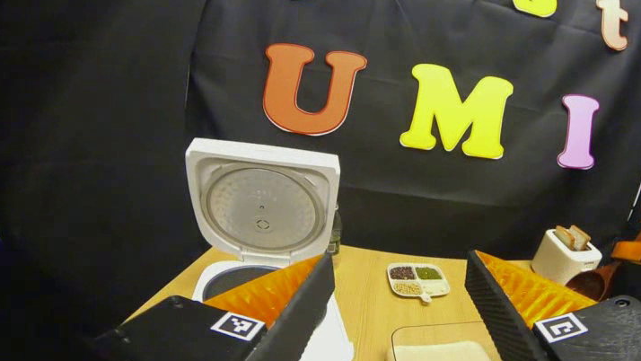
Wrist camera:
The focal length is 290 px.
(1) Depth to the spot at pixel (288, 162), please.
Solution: Approximately 40.1 centimetres.
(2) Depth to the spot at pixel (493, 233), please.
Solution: Approximately 83.8 centimetres.
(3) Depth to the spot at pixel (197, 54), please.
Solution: Approximately 80.7 centimetres.
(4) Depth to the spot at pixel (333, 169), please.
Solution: Approximately 40.9 centimetres.
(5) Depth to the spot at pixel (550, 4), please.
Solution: Approximately 53.0 centimetres.
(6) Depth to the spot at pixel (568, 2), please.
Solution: Approximately 49.3 centimetres.
